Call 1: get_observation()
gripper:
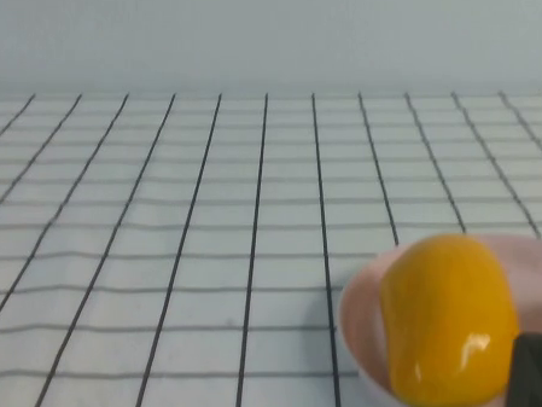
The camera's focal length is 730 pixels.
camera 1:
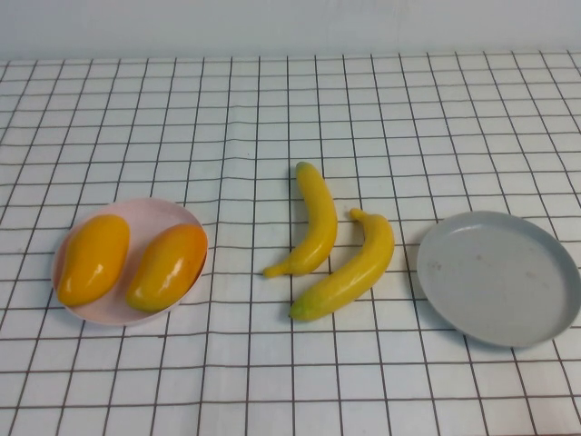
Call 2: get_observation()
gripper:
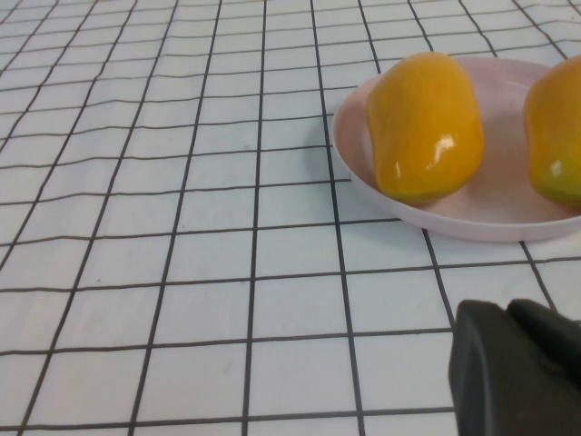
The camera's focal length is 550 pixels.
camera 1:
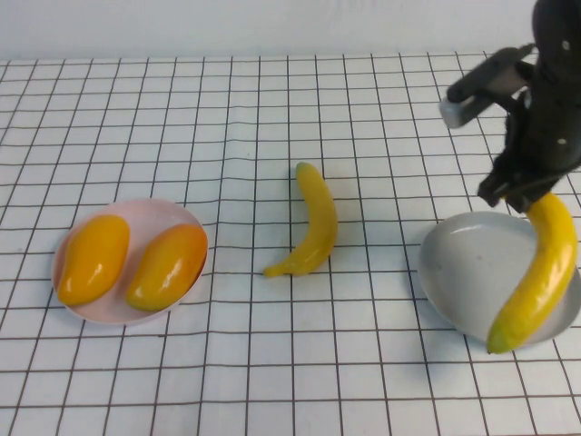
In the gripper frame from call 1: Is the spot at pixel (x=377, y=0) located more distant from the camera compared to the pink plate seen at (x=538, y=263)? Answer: Yes.
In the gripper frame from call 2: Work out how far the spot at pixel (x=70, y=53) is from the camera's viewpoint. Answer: 53.2 cm or so.
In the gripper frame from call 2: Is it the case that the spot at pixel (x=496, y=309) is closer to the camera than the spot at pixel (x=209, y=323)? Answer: Yes.
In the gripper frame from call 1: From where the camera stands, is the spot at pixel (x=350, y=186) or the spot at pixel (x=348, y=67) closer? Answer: The nearer one is the spot at pixel (x=350, y=186).
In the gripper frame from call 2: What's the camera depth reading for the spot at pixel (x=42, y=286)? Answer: 30.8 cm, roughly.
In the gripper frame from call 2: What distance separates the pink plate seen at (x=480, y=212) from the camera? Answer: It's 31.2 cm away.
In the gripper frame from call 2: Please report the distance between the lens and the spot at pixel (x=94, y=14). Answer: Its depth is about 60.0 cm.
